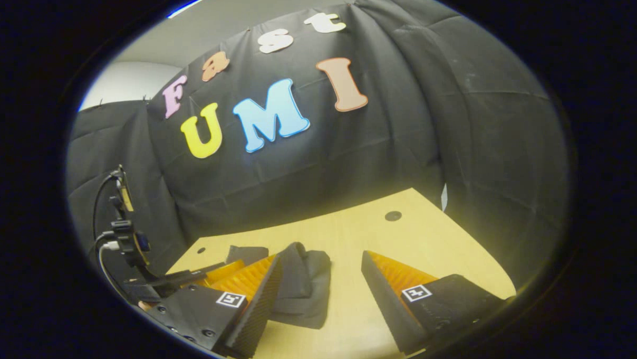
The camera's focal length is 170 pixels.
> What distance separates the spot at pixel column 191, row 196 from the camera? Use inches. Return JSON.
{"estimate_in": 30.5}
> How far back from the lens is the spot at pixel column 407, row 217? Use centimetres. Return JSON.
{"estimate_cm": 44.8}
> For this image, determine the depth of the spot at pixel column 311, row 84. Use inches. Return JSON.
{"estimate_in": 24.9}
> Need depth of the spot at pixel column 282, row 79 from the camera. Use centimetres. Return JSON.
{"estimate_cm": 63.1}
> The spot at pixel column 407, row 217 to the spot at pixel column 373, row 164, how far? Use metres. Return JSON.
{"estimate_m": 0.322}
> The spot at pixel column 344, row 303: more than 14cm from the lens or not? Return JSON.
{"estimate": true}
